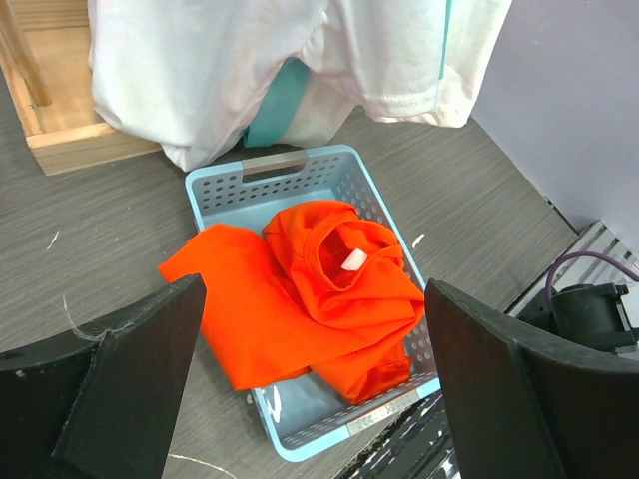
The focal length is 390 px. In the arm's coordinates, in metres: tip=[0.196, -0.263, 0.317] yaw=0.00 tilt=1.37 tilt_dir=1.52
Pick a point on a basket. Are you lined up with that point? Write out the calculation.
Basket: at (307, 418)
Where the gripper would land if it went straight down: (248, 368)
Offset right in the image ~ 0.078 m
Offset up in the image ~ -0.029 m
Image right, in the arm's axes = (cos(yaw), sin(yaw)) = (cos(0.00), sin(0.00)) = (1.000, 0.000)
Image up, in the arm's axes = (-sin(yaw), cos(yaw)) = (0.000, 1.000)
Move = offset right * image right + offset up * image up = 0.078 * (1.000, 0.000) + (-0.029) * (0.000, 1.000) = (0.078, -0.029) m
New position = tip + move = (0.196, -0.263) + (0.078, -0.029) = (0.274, -0.292) m
Distance to move = sqrt(0.078**2 + (-0.029)**2) = 0.083 m
Lined up (within 0.02 m)? 0.083 >= 0.02, so no
